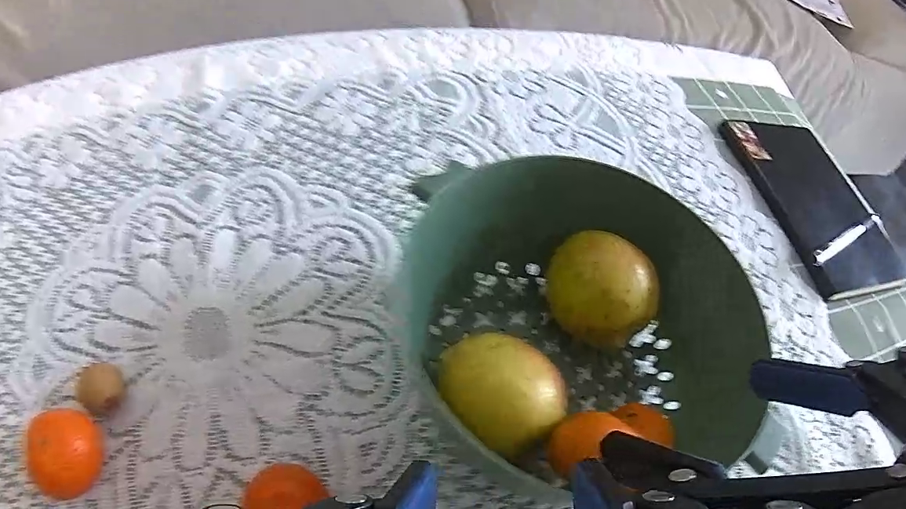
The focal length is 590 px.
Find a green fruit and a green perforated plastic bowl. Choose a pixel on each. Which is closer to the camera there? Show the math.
Green fruit: pixel (498, 385), depth ≈ 26.6 cm
Green perforated plastic bowl: pixel (489, 229), depth ≈ 33.3 cm
Depths: 26.6 < 33.3
Closer: green fruit
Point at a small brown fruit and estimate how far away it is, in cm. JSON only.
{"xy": [101, 385], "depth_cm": 25.1}
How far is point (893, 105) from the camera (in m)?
0.90
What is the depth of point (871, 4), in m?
0.86
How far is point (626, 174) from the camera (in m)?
0.33
